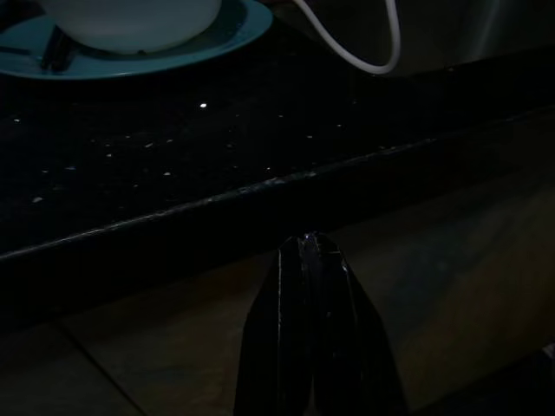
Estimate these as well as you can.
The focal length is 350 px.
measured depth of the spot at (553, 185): 29 cm.
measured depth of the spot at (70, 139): 19 cm.
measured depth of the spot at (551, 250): 38 cm.
